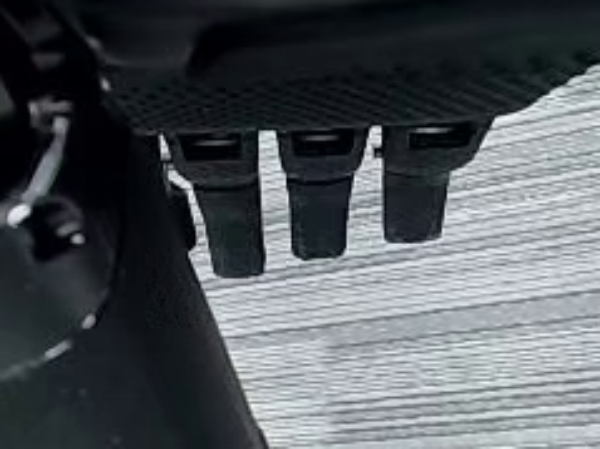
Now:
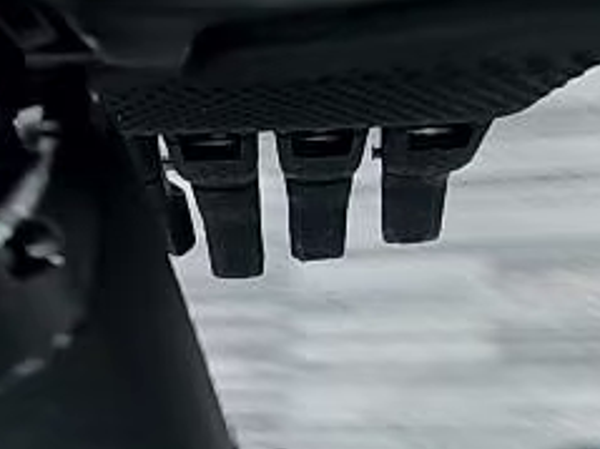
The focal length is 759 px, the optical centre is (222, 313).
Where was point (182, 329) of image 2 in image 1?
on the gripper
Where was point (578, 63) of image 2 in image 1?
on the gripper
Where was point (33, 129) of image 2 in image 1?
on the gripper
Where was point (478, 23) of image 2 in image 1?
on the gripper
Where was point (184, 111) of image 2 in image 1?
on the gripper
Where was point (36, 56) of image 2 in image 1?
on the gripper
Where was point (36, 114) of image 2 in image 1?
on the gripper
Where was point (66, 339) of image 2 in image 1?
on the gripper
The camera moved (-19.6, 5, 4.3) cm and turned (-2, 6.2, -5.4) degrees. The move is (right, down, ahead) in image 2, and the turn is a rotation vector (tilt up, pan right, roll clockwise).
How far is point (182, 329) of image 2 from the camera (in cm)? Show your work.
Match in image 1: it moves with the camera, so can't triangulate
Depth ~ 8.2 cm
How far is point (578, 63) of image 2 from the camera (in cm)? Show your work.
Match in image 1: it moves with the camera, so can't triangulate
Depth ~ 6.8 cm
